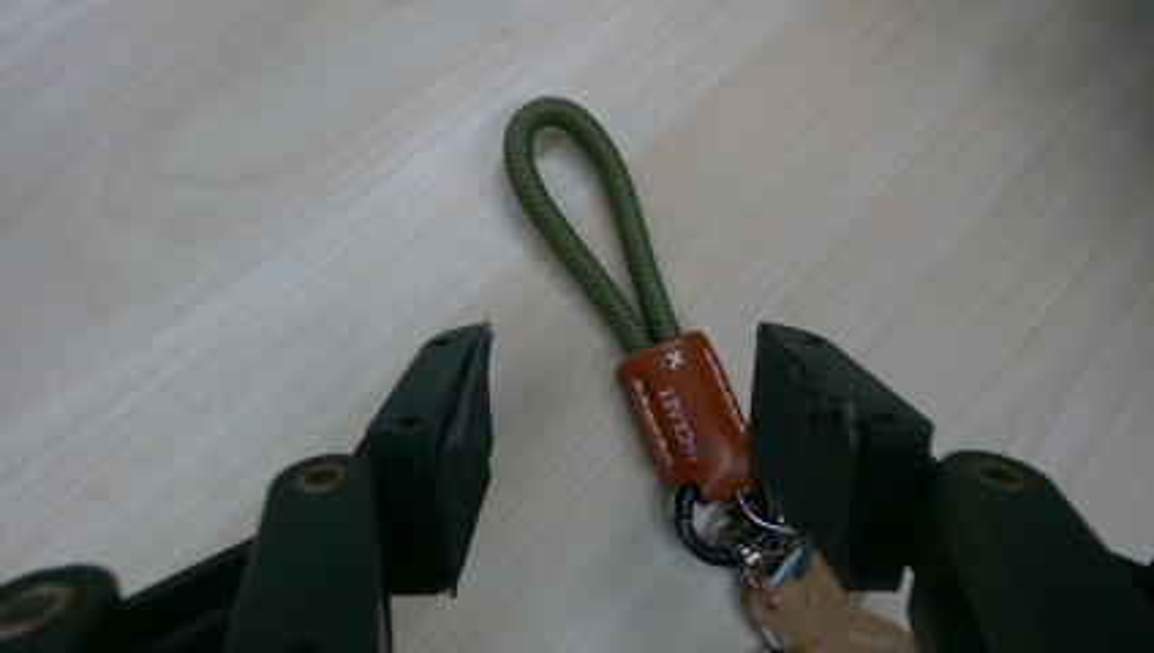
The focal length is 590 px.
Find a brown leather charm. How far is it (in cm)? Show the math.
Location: (676, 379)
Edges: (661, 343), (720, 495)
Span in the image = √((720 - 661)² + (495 - 343)²) = 163 px
True span ≈ 3.8 cm
Depth = focal length · true span / span in the image = 590 · 3.8 / 163 = 13.8 cm
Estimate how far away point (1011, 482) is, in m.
0.066
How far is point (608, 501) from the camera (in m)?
0.145
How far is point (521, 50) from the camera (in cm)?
15.2
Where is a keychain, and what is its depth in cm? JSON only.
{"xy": [806, 618], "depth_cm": 14.5}
